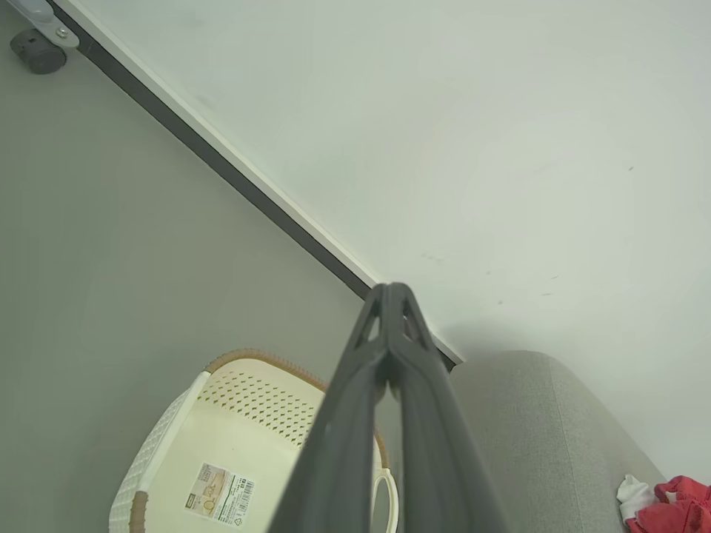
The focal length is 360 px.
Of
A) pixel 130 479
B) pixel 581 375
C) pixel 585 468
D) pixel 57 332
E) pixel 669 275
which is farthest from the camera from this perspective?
pixel 581 375

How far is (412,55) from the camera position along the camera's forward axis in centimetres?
52.3

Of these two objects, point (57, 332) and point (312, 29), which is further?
point (312, 29)

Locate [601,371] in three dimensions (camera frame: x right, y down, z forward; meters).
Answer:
(0.629, 0.269, 0.833)

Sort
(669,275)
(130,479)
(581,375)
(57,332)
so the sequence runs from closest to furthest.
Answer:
(130,479) → (57,332) → (669,275) → (581,375)

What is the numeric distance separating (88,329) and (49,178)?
22.1 cm

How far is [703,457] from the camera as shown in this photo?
0.979 m

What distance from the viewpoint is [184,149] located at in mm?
688

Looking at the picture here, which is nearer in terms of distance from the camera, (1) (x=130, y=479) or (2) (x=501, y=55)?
(1) (x=130, y=479)

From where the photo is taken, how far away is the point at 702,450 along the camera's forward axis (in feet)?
3.124

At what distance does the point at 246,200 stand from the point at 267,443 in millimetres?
454

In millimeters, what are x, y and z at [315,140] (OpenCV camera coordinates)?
(-65, -219, 636)

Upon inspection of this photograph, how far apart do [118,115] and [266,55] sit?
0.276 m

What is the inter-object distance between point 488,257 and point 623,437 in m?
0.479

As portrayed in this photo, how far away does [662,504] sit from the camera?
448 mm

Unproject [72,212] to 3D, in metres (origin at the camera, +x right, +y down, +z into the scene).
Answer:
(-0.382, -0.073, 0.506)

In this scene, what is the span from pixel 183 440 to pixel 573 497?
0.559 metres

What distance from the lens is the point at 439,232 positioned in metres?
0.694

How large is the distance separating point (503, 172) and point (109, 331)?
0.628m

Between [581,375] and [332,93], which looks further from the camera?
[581,375]

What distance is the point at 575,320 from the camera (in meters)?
0.754

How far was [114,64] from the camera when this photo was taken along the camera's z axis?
624 millimetres

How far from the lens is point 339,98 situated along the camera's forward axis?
1.917ft
